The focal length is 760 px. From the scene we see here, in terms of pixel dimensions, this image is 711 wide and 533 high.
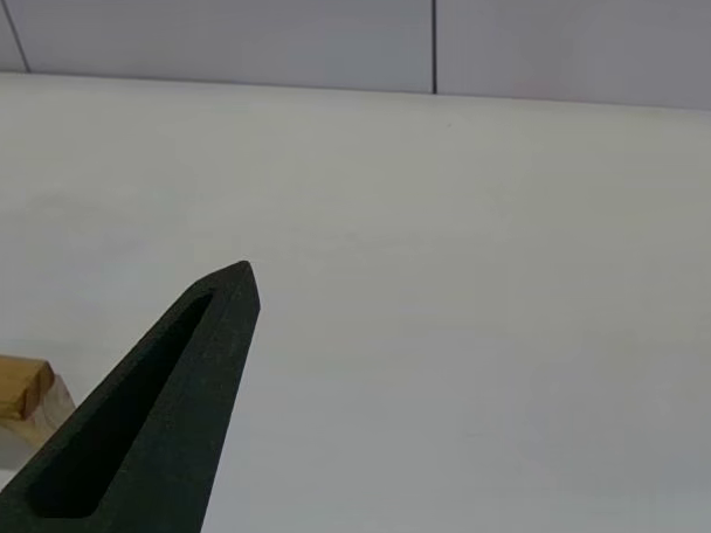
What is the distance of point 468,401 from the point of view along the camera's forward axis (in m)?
0.402

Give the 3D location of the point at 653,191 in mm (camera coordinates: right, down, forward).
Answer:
(231, -59, 563)

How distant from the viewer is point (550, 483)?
0.352 metres

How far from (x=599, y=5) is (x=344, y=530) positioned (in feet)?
1.630

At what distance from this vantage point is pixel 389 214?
56.4 cm

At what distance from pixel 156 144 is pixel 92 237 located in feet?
0.470

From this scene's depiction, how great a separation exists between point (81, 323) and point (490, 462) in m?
0.268

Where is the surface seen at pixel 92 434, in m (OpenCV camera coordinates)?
(-0.030, 0.019, 0.091)

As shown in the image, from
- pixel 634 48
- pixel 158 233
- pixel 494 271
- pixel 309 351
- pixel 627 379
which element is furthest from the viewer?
pixel 634 48

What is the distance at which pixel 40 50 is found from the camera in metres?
0.780

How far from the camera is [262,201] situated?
1.934 feet

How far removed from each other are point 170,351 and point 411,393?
318 millimetres

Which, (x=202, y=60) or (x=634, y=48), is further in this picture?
(x=202, y=60)

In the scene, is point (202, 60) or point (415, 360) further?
point (202, 60)

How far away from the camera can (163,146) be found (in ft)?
2.220

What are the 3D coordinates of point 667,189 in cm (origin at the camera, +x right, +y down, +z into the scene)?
(24.4, -6.1, 56.5)

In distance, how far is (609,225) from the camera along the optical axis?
1.742ft

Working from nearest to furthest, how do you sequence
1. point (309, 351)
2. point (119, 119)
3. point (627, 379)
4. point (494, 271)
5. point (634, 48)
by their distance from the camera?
point (627, 379) < point (309, 351) < point (494, 271) < point (634, 48) < point (119, 119)

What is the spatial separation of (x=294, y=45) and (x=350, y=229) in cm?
24.8

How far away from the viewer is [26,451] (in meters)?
0.405

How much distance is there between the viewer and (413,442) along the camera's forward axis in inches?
15.09

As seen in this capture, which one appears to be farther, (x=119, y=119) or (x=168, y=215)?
(x=119, y=119)

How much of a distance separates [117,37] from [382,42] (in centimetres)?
24.9
